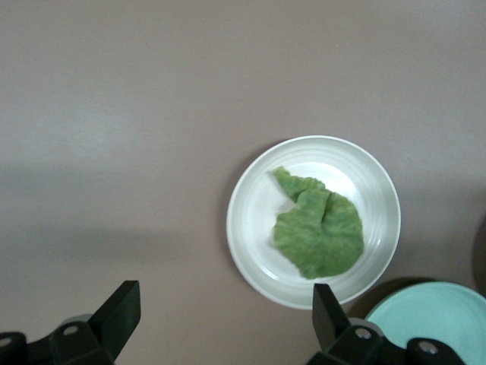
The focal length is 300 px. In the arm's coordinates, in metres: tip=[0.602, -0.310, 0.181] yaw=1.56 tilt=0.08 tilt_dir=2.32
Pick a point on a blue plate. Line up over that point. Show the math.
Blue plate: at (446, 312)
Going straight down, the gripper lands at: (228, 237)
Gap right in the image ≈ 0.267 m
Gap up in the image ≈ -0.104 m
Image right, in the arm's axes = (cos(yaw), sin(yaw)) = (cos(1.56), sin(1.56)) = (0.011, 1.000)
Image up, in the arm's axes = (-sin(yaw), cos(yaw)) = (-1.000, 0.011)
Move = gap right × image right + gap up × image up = 0.267 × (0.011, 1.000) + (-0.104) × (-1.000, 0.011) = (0.107, 0.266) m
Goal = tip + move = (0.602, -0.310) + (0.107, 0.266) = (0.709, -0.044) m
Distance to move = √(0.107² + 0.266²) = 0.287 m
Lined up before moving (within 0.02 m)? 0.287 ≥ 0.02, so no
